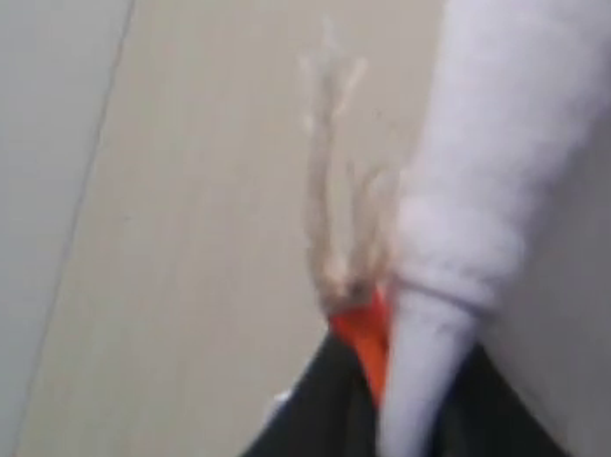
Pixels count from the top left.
**I need the depth offset of the surface at (51, 360) relative to the surface at (437, 300), please.
1) 53.7 centimetres 2) 29.0 centimetres 3) 15.7 centimetres 4) 99.6 centimetres**
1) 53.7 centimetres

**How far away from the viewer does the surface at (236, 102) sit?
1) 53.5 centimetres 2) 27.6 centimetres 3) 103.6 centimetres**
1) 53.5 centimetres

**Work out how far the surface at (51, 360) is from the surface at (151, 269).
1) 5.8 centimetres 2) 11.5 centimetres**
2) 11.5 centimetres

**Can you measure the surface at (313, 70) to the surface at (102, 37)?
1) 9.1 centimetres 2) 17.3 centimetres 3) 4.7 centimetres**
2) 17.3 centimetres

**Which of the surface at (102, 37) and the surface at (507, 58) is at the greater distance from the camera?
1) the surface at (102, 37) 2) the surface at (507, 58)**
1) the surface at (102, 37)

